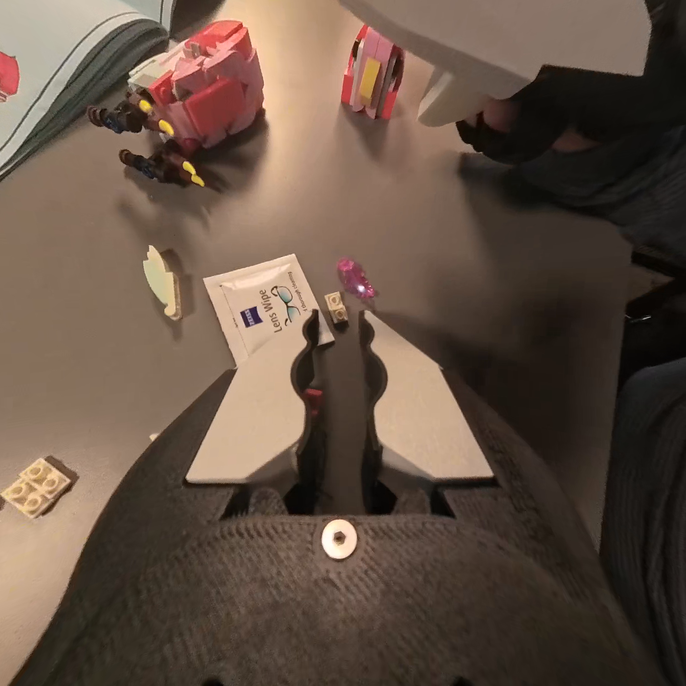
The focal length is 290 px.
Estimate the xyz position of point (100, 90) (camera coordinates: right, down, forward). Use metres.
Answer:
(-0.142, -0.148, 0.169)

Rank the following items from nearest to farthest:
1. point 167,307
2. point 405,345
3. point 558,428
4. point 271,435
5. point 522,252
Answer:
point 271,435 → point 405,345 → point 167,307 → point 558,428 → point 522,252

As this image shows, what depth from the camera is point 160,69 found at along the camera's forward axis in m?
0.140

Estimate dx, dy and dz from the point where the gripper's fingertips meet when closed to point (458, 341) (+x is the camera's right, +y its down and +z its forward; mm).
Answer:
(65, 14, 12)

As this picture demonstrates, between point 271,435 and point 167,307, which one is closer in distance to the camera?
point 271,435

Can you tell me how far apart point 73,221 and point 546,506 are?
224 millimetres

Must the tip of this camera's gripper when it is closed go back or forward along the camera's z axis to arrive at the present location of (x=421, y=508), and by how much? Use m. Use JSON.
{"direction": "back", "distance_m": 0.094}

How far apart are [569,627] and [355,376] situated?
0.376ft

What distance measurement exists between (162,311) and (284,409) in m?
0.104

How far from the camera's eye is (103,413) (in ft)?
0.424

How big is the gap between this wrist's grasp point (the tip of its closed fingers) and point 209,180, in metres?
0.111

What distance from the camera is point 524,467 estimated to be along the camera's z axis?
0.066 m

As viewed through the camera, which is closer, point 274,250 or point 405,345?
point 405,345

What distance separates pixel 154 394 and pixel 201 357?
2.6 cm

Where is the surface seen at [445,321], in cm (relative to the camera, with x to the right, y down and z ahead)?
(5.9, -1.3, 16.6)

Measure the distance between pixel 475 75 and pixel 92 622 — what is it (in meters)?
0.159

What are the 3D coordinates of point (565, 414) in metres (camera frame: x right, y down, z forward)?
(0.125, 0.040, 0.162)

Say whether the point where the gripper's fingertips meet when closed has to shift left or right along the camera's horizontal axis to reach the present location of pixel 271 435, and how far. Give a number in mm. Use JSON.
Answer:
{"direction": "left", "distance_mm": 18}

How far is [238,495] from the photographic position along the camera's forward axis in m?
0.061

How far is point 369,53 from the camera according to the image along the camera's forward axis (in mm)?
163

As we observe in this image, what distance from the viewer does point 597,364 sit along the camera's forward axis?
0.173m

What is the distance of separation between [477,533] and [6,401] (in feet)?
0.608

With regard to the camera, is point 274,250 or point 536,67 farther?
point 274,250

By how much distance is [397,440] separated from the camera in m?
0.072

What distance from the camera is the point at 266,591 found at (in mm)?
44

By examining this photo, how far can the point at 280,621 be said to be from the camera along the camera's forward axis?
0.135ft

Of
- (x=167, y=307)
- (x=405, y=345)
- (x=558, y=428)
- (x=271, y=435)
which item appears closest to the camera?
(x=271, y=435)
